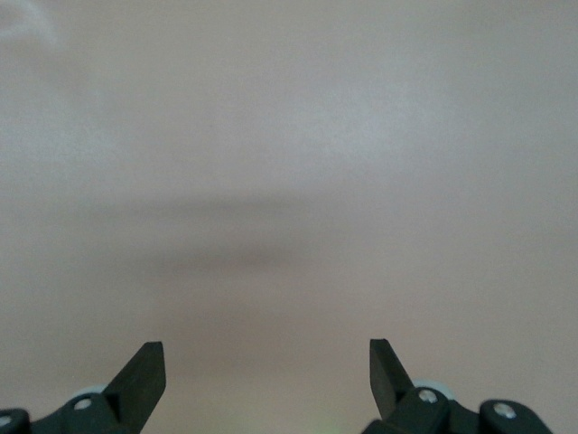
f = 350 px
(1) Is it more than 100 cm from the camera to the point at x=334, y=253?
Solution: No
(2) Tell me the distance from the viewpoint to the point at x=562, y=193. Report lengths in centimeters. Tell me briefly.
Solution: The depth is 61.1 cm.
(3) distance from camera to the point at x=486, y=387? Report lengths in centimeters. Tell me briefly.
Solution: Roughly 67.8 cm from the viewpoint.
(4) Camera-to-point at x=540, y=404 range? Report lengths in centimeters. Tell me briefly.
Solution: The camera is 67.8 cm from the point at x=540, y=404.
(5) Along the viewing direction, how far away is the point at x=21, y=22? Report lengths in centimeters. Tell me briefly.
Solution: Its depth is about 61.2 cm.
